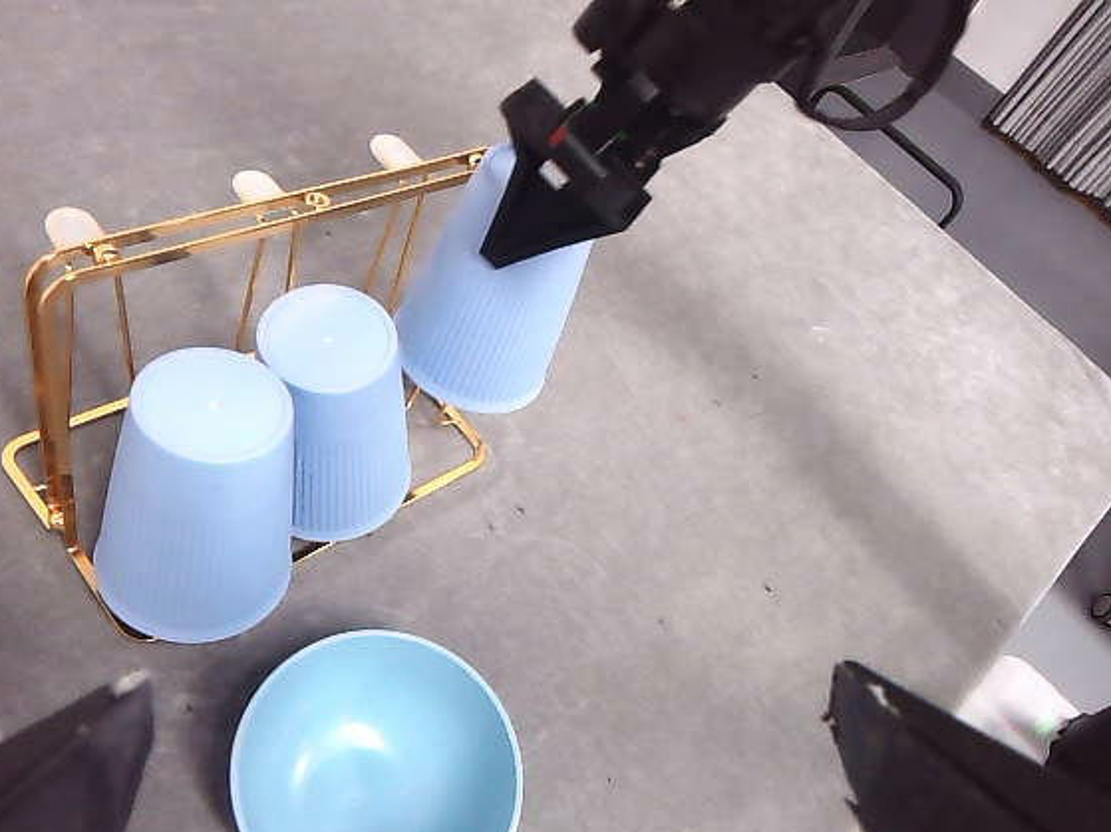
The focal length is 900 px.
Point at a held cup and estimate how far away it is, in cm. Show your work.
Location: (489, 306)
Opposite edges: (428, 255), (569, 311)
Size in pixels = √((569 - 428)² + (311 - 255)²) = 152 px
Real size ≈ 7.1 cm
Distance from the camera = focal length · real size / size in pixels = 900 · 7.1 / 152 = 42.0 cm
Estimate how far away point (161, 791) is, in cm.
39.5
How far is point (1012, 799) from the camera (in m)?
0.09
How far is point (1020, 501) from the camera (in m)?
0.71
